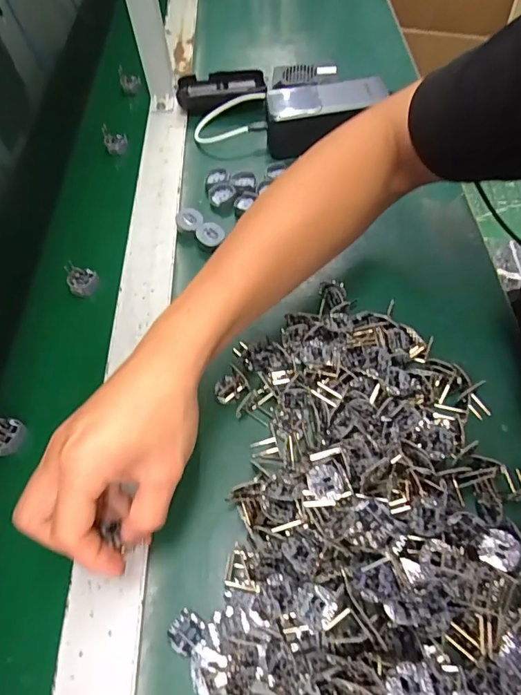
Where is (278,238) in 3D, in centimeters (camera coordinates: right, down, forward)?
(1.2, -6.9, 30.0)

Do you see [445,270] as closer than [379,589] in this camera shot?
No

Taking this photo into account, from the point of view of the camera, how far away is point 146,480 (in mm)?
263

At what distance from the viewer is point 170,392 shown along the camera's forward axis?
271mm

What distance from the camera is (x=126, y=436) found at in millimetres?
250

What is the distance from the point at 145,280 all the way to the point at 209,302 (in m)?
0.178

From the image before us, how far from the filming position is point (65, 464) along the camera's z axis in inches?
9.57

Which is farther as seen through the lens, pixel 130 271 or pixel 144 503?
pixel 130 271

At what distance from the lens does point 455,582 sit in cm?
27.3

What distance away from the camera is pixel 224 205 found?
485 millimetres

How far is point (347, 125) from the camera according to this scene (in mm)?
340

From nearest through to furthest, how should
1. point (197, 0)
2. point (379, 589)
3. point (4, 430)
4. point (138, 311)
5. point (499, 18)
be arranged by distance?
point (379, 589), point (4, 430), point (138, 311), point (197, 0), point (499, 18)

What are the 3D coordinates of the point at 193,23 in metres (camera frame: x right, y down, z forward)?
(-0.102, -0.496, 0.720)

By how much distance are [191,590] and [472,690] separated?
0.168 meters

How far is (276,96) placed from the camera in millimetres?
504

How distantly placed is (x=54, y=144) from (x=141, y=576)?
105.5 cm

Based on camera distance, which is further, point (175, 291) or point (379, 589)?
point (175, 291)

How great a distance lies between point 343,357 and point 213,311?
0.122m

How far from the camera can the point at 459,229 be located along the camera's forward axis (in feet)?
1.493

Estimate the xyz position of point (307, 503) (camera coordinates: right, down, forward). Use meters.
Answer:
(0.030, 0.101, 0.303)

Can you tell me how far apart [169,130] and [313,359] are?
0.371 m

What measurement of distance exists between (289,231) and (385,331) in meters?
0.122

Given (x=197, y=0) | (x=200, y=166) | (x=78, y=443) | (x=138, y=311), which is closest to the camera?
(x=78, y=443)
